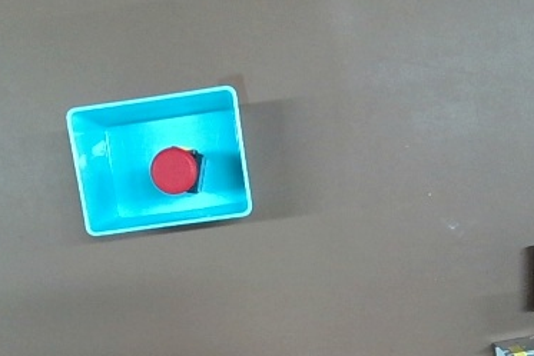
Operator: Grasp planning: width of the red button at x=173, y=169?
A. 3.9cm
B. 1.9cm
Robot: A
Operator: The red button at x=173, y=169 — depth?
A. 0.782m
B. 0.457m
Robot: B
